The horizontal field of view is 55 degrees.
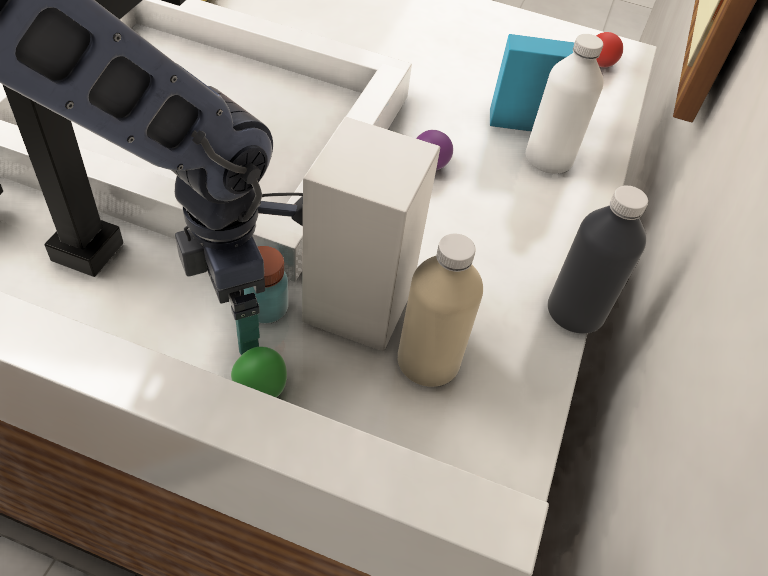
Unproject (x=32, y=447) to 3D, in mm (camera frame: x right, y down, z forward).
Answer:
(-507, 230, 1055)

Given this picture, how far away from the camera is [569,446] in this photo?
109.5 centimetres

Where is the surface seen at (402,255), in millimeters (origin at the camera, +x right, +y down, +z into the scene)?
(18, -31, 702)

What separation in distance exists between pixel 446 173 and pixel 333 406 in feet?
1.30

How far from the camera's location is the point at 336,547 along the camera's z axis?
63.7 centimetres

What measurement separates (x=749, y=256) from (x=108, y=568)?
1.31 metres

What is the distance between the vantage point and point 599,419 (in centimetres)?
93.5

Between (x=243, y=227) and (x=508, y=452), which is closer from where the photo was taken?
(x=243, y=227)

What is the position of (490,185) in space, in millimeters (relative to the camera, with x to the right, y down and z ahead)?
(146, -140, 1000)

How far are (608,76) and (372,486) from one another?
88.5 centimetres

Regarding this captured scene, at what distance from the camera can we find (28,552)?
56.99 inches

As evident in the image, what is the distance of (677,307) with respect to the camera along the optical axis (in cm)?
73.3

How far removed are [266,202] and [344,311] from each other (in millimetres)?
150

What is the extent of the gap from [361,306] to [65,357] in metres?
0.29

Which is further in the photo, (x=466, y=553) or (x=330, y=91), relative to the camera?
(x=330, y=91)

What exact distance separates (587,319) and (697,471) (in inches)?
12.99

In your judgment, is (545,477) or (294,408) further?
(545,477)

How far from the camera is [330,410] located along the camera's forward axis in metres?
0.76

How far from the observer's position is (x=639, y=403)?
2.462ft

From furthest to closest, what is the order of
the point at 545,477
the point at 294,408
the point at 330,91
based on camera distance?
1. the point at 330,91
2. the point at 545,477
3. the point at 294,408

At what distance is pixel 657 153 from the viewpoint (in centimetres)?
125.4

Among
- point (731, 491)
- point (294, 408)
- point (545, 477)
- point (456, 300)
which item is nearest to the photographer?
point (731, 491)

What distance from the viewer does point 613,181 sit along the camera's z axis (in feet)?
3.38
